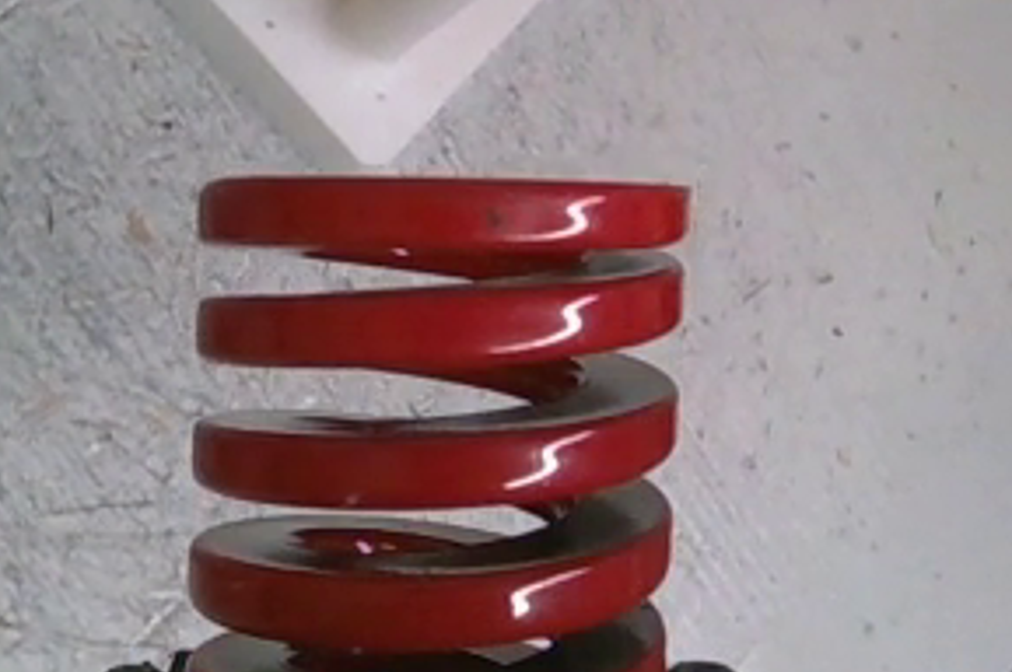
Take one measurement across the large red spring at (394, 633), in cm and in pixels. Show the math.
Physical size ~ 2.8 cm
Edges: (230, 629), (664, 642)
Size in the image = sqrt((664 - 230)**2 + (642 - 629)**2) = 434 px
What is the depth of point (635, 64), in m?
0.305
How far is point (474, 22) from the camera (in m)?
0.267
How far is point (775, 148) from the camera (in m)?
0.319
